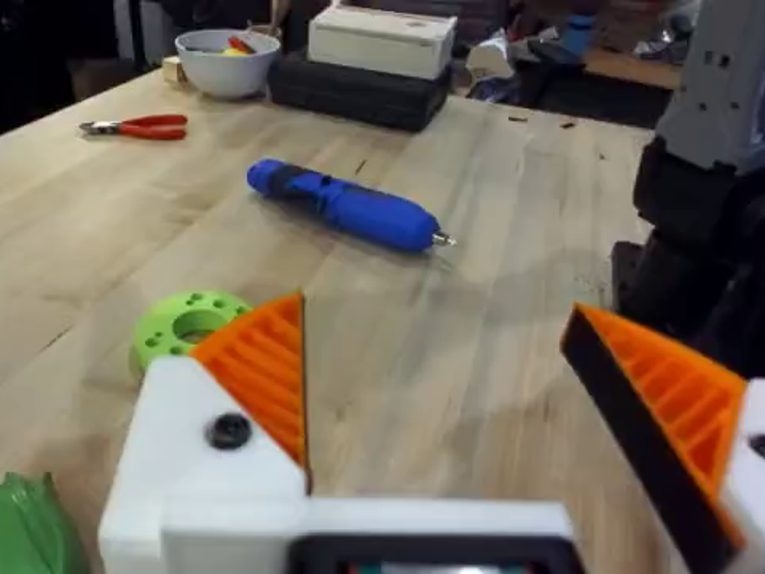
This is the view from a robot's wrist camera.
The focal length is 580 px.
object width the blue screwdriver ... 4.3 cm
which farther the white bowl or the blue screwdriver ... The white bowl
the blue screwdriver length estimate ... 21.9 cm
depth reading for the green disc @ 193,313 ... 42.3 cm
